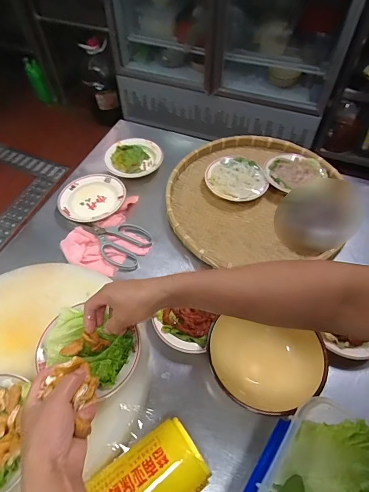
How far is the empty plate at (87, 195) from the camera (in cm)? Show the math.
Edge pixels: (57, 208), (126, 189)
Physical span ≈ 16.4 cm
Apparent span = √((126 − 57)² + (208 − 189)²) = 72 px
Focal length ≈ 320 px
Distance from the camera = focal length × physical span ÷ apparent span = 320 × 16.4 ÷ 72 = 72.9 cm
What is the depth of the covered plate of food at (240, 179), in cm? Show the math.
Edge pixels: (204, 181), (268, 182)
Physical span ≈ 15.4 cm
Apparent span = √((268 − 204)² + (182 − 181)²) = 64 px
Distance from the camera = focal length × physical span ÷ apparent span = 320 × 15.4 ÷ 64 = 77.0 cm
